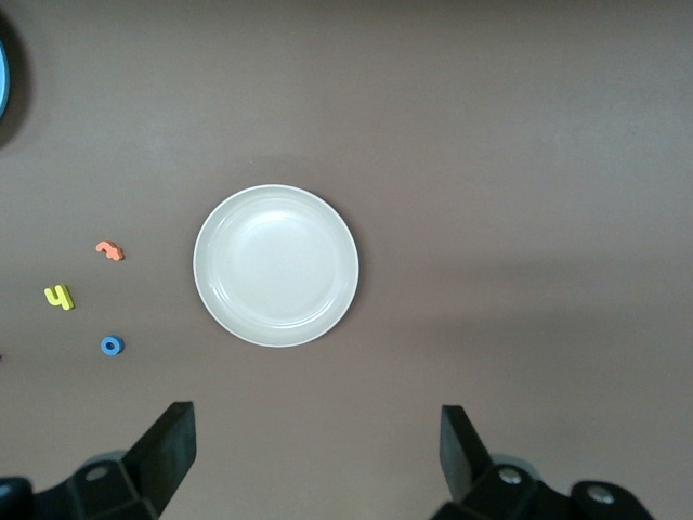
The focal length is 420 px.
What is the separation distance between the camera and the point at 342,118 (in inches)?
19.56

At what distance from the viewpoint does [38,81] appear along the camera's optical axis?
1.617 ft

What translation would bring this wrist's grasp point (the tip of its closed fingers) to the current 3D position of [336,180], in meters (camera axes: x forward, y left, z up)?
(0.346, 0.005, 0.158)

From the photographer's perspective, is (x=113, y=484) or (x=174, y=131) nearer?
(x=113, y=484)

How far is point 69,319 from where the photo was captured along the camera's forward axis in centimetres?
54.3

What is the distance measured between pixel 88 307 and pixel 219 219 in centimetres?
21.8

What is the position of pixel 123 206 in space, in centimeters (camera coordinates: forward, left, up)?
(51.7, 28.0, 6.9)

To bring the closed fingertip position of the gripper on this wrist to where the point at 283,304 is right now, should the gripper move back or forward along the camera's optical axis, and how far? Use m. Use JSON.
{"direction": "forward", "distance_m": 0.369}

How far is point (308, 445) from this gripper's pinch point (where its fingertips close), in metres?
0.452

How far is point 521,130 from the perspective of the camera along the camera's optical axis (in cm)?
49.7

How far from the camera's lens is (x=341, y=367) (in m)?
0.551

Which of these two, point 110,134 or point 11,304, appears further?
point 11,304

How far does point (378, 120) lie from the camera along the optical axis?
497 millimetres

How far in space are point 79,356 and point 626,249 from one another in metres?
0.721

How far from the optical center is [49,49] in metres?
0.487

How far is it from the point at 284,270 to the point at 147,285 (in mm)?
178

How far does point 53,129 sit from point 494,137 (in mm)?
531

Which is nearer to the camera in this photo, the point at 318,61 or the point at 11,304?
the point at 318,61

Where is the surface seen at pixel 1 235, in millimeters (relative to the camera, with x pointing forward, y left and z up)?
(525, 440, 33)

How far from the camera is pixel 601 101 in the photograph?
49.1 cm

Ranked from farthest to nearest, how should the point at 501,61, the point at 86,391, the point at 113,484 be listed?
the point at 86,391 → the point at 501,61 → the point at 113,484

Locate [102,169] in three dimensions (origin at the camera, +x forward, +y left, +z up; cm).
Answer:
(51.0, 30.3, 11.3)

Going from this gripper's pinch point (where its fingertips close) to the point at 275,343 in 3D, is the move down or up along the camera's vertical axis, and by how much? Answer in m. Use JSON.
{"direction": "down", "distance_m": 0.043}

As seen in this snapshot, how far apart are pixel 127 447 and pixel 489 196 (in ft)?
1.937

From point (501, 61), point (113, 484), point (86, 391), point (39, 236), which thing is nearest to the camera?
point (113, 484)

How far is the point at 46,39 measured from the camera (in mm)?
485

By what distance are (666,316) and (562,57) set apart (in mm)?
351
